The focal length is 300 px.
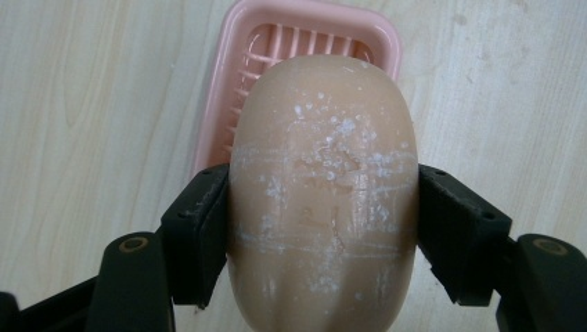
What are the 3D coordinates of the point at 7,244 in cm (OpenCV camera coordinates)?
(-17.5, 4.8, 18.2)

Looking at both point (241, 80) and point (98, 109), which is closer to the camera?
point (241, 80)

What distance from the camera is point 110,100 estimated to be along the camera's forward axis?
0.578 feet

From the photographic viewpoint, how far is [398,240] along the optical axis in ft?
0.260

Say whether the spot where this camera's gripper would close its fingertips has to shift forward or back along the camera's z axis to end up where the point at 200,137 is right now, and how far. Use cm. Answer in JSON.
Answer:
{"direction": "forward", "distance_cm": 3.0}

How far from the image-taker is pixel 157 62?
174 mm

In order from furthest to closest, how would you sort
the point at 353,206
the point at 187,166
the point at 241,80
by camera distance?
the point at 187,166, the point at 241,80, the point at 353,206

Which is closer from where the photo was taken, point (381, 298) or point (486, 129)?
point (381, 298)

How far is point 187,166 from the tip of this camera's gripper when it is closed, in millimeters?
94

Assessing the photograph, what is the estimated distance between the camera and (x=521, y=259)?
0.205 feet

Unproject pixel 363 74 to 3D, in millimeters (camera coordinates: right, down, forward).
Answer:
(19, -26, 84)

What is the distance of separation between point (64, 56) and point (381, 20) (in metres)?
0.181

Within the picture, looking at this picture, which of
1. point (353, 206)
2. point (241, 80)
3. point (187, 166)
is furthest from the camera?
point (187, 166)

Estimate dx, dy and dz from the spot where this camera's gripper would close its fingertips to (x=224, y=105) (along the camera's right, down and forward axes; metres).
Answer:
(-0.042, -0.036, 0.030)

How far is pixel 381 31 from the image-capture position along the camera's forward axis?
13.5cm

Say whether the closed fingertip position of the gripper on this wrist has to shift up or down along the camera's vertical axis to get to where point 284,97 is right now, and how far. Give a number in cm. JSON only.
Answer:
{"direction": "up", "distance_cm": 2.6}

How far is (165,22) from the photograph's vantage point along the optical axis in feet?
0.567

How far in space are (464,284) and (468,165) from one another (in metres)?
0.115

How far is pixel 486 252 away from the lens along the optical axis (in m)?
0.068

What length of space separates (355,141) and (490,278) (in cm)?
4.5

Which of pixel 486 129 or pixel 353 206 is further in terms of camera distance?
pixel 486 129

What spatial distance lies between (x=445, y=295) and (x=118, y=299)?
0.172 m

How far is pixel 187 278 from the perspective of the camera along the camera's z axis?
0.070 metres

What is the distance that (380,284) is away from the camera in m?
0.077

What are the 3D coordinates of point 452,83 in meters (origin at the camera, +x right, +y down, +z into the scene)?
(0.088, -0.046, 0.166)

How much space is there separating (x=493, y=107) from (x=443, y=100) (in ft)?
0.090

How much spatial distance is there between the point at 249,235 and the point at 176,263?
19mm
